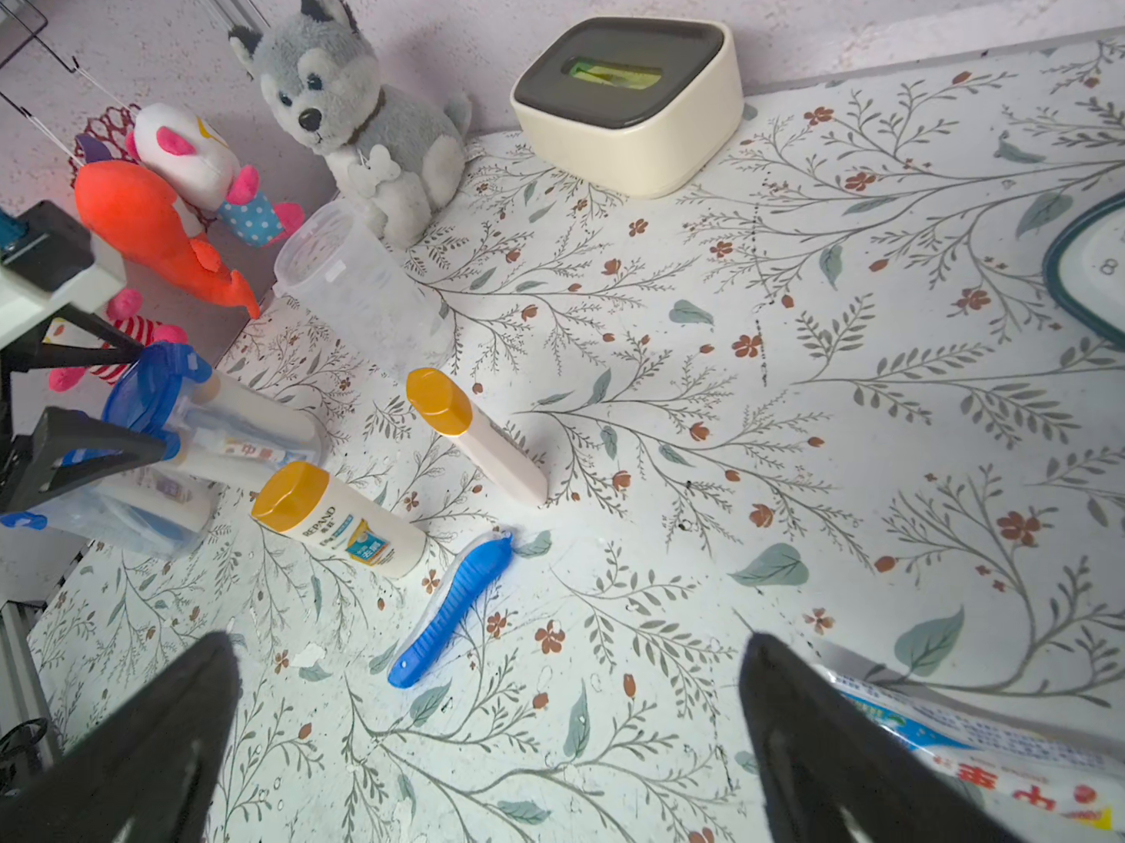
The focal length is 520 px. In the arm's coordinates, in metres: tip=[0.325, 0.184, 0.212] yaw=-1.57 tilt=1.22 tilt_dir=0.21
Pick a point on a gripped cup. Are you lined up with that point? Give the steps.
Gripped cup: at (148, 399)
Spot straight below the gripper: (714, 766)
Gap right in the image ≈ -0.293 m
Gap up in the image ≈ 0.188 m
Image right, in the arm's axes = (cos(yaw), sin(yaw)) = (cos(-1.57), sin(-1.57)) = (0.001, -1.000)
Image up, in the arm's axes = (-sin(yaw), cos(yaw)) = (1.000, 0.001)
Move = gap right · image right + gap up · image up = -0.293 · (0.001, -1.000) + 0.188 · (1.000, 0.001) = (0.188, 0.293) m
Goal = tip + move = (0.325, 0.184) + (0.188, 0.293) = (0.513, 0.477) m
Distance to move = √(0.188² + 0.293²) = 0.348 m
Lined up (within 0.02 m)? 0.348 ≥ 0.02, so no
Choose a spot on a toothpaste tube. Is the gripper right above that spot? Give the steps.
Toothpaste tube: at (1005, 775)
Spot straight below the gripper: (714, 766)
Gap right in the image ≈ 0.099 m
Gap up in the image ≈ -0.006 m
Image right, in the arm's axes = (cos(yaw), sin(yaw)) = (cos(-1.57), sin(-1.57)) = (0.001, -1.000)
Image up, in the arm's axes = (-sin(yaw), cos(yaw)) = (1.000, 0.001)
Move = gap right · image right + gap up · image up = 0.099 · (0.001, -1.000) + (-0.006) · (1.000, 0.001) = (-0.006, -0.099) m
Goal = tip + move = (0.325, 0.184) + (-0.006, -0.099) = (0.319, 0.085) m
Distance to move = √((-0.006)² + (-0.099)²) = 0.099 m
Lined up (within 0.02 m)? 0.099 ≥ 0.02, so no
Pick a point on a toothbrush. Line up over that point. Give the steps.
Toothbrush: at (451, 606)
Spot straight below the gripper: (714, 766)
Gap right in the image ≈ -0.133 m
Gap up in the image ≈ 0.078 m
Image right, in the arm's axes = (cos(yaw), sin(yaw)) = (cos(-1.57), sin(-1.57)) = (0.001, -1.000)
Image up, in the arm's axes = (-sin(yaw), cos(yaw)) = (1.000, 0.001)
Move = gap right · image right + gap up · image up = -0.133 · (0.001, -1.000) + 0.078 · (1.000, 0.001) = (0.078, 0.133) m
Goal = tip + move = (0.325, 0.184) + (0.078, 0.133) = (0.403, 0.317) m
Distance to move = √(0.078² + 0.133²) = 0.154 m
Lined up before moving (within 0.02 m)? 0.154 ≥ 0.02, so no
